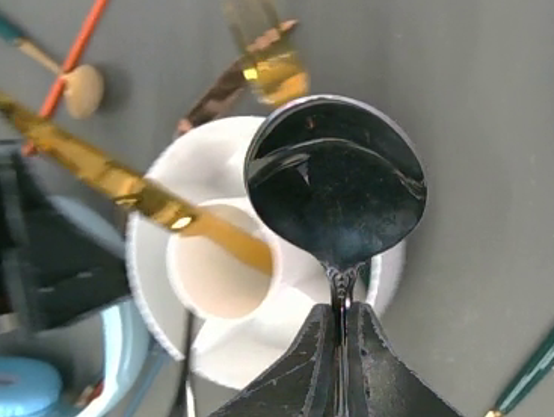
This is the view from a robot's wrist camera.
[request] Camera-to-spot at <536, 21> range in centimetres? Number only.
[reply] 34.3
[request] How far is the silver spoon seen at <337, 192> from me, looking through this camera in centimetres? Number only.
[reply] 13.6
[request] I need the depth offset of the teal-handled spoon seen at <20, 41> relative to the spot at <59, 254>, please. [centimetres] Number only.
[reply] 16.6
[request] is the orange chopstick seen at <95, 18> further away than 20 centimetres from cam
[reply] yes
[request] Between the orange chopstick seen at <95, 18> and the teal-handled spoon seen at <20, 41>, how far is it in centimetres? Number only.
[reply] 7.0
